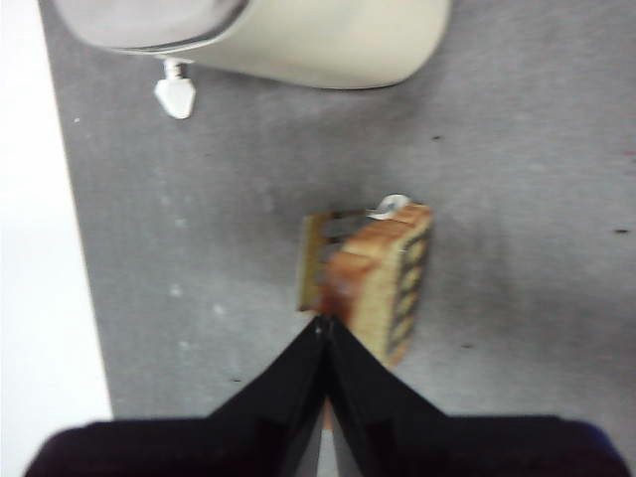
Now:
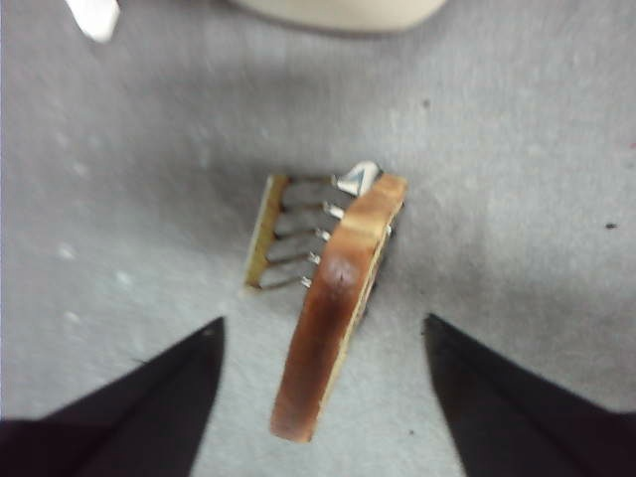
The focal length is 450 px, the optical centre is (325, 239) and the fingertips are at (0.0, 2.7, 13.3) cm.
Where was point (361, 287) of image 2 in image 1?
[357, 299]
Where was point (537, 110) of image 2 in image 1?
[533, 132]
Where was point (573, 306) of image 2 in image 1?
[600, 311]
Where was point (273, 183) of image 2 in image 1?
[312, 221]
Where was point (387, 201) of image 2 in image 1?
[394, 226]
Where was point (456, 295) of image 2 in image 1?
[489, 308]
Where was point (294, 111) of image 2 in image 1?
[331, 158]
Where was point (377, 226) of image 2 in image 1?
[374, 248]
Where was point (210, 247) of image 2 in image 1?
[279, 279]
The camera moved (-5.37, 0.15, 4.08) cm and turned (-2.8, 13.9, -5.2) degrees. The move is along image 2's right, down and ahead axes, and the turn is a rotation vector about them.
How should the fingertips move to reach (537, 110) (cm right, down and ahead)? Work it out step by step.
Match in image 1: (533, 132)
Lens distortion: small
Without the rotation = (533, 132) rotated by (2.8, -13.9, 5.2) degrees = (422, 131)
Parallax in x = 422 − 537 = -115 px
Pixels from centre = 422 − 325 = 97 px
Depth = (focal length × move right − pixels from centre × move ahead) / parallax = (450 × (-5.37) − 97 × 4.08) / (-115) = (-2416.5 − 395.76) / (-115) = -2812.26 / (-115) = 24.5 cm
Right of the camera ≈ 11.4 cm
Down from the camera ≈ -6.9 cm
Offset = (right, down, depth) − fingertips = (11.4, -6.9, 24.5) − (0.0, 2.7, 13.3) = (11.4, -9.6, 11.2) cm
Between the fingers? no
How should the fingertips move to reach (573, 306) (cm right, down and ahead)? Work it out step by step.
Match in image 1: (600, 311)
Lens distortion: small
Without the rotation = (600, 311) rotated by (2.8, -13.9, 5.2) degrees = (460, 300)
Parallax in x = 460 − 573 = -113 px
Pixels from centre = 460 − 325 = 135 px
Depth = (focal length × move right − pixels from centre × move ahead) / parallax = (450 × (-5.37) − 135 × 4.08) / (-113) = (-2416.5 − 550.8) / (-113) = -2967.3 / (-113) = 26.3 cm
Right of the camera = (x − centre x) × depth / focal length = (573 − 325) × 26.3 / 450 = 14.5 cm
Down from the camera = (y − centre y) × depth / focal length = (306 − 239) × 26.3 / 450 = 3.9 cm
Offset = (right, down, depth) − fingertips = (14.5, 3.9, 26.3) − (0.0, 2.7, 13.3) = (14.5, 1.2, 13.0) cm
Between the fingers? no
